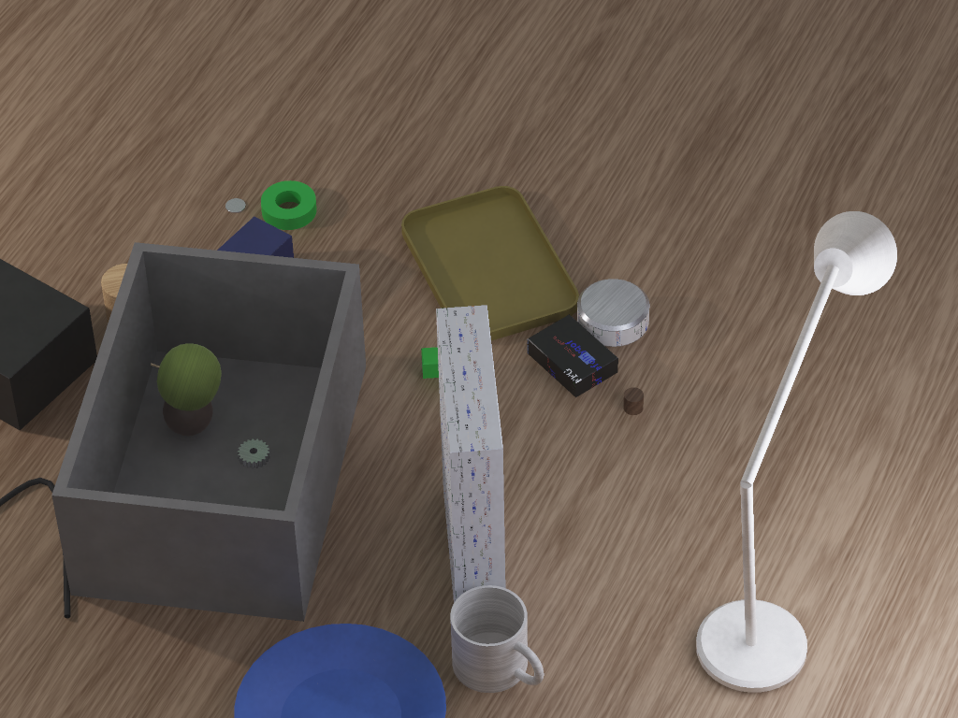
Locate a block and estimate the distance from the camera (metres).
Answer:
(429, 362), 3.443 metres

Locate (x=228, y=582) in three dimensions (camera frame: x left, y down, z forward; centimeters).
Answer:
(26.9, 24.1, 319.3)

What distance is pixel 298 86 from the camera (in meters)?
3.81

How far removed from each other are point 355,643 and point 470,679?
13.3cm

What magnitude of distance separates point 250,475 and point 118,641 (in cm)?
26.6

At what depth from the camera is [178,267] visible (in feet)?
11.10

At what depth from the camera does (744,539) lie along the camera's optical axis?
9.781 ft

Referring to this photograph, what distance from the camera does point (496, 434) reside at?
9.859 feet

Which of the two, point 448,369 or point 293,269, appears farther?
point 293,269

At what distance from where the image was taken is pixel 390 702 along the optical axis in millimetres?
3142

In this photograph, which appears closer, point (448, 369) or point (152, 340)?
point (448, 369)

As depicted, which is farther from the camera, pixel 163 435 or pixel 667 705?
pixel 163 435

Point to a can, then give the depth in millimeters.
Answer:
[614, 311], 3481 millimeters

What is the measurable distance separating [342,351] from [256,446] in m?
0.17

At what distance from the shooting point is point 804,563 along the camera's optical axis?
326.5 centimetres

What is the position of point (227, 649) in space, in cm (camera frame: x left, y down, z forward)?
(27.0, 31.3, 319.9)

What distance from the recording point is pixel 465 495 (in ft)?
9.98

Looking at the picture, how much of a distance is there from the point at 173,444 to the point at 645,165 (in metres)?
0.72

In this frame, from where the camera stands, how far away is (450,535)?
125.16 inches
